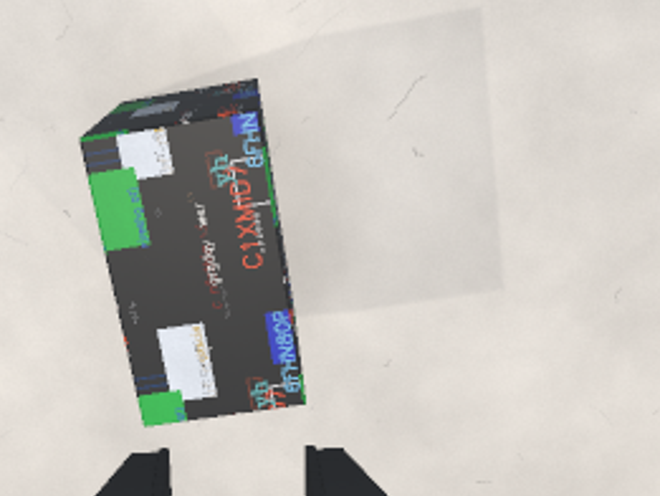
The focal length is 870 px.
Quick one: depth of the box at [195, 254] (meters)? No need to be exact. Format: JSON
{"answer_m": 0.22}
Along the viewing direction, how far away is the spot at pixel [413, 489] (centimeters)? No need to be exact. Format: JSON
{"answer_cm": 33}
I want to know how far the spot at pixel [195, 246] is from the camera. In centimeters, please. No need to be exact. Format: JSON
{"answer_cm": 22}
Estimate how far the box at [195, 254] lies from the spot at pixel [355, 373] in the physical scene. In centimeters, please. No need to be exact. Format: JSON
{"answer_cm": 11}
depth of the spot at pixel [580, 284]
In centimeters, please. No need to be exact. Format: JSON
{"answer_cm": 31}
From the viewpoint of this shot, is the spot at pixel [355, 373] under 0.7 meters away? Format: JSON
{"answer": true}
